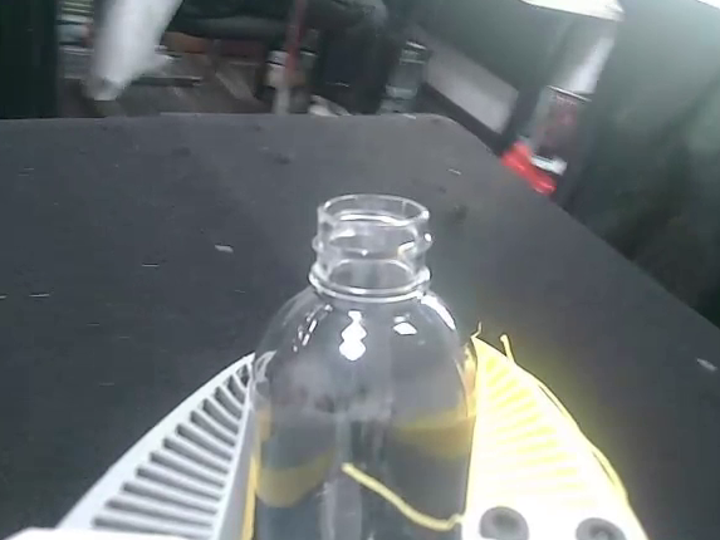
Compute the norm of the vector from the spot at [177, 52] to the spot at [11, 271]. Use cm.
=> approx. 224.1 centimeters
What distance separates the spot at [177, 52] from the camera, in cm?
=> approx. 226.5 centimeters
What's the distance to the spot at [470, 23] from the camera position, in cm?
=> approx. 196.0 centimeters
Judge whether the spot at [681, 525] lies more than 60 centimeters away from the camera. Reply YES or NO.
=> NO
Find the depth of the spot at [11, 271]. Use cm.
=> approx. 27.6 centimeters
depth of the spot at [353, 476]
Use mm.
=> approx. 93 millimeters
